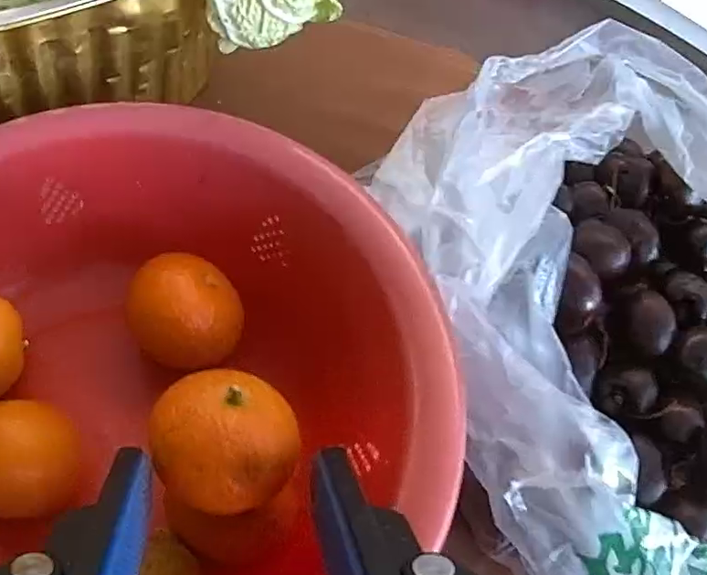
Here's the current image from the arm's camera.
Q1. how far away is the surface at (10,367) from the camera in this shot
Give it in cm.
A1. 14.9

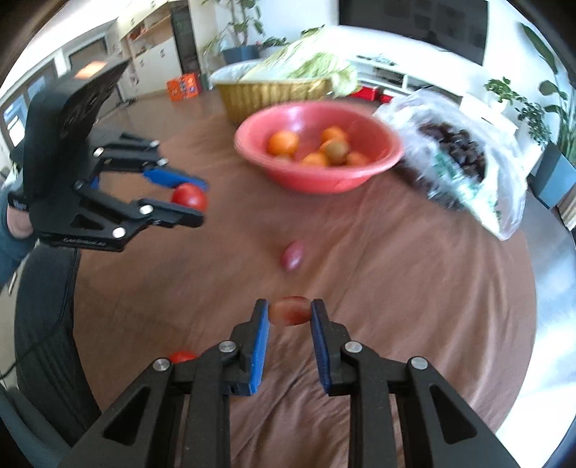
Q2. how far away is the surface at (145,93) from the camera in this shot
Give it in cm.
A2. 275.6

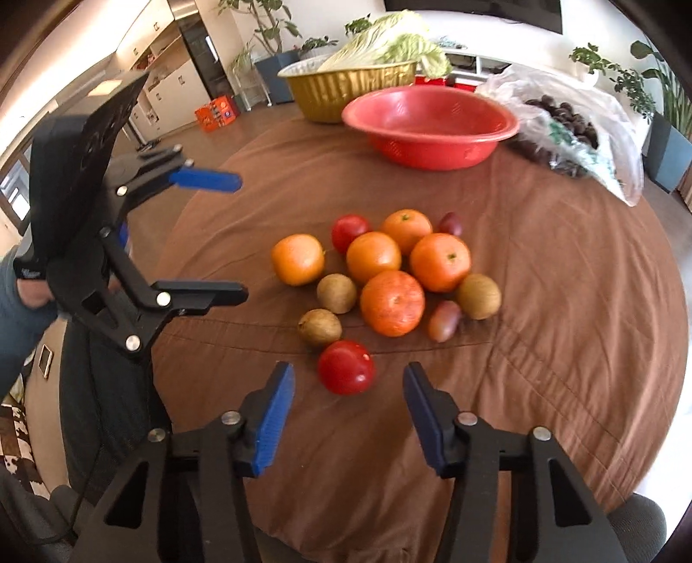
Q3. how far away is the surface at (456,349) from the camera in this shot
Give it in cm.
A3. 15.0

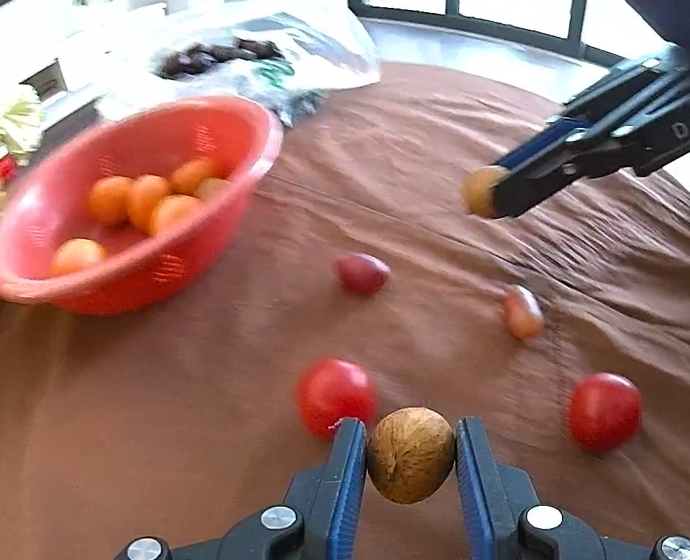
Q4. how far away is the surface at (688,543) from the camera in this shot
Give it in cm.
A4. 5.1

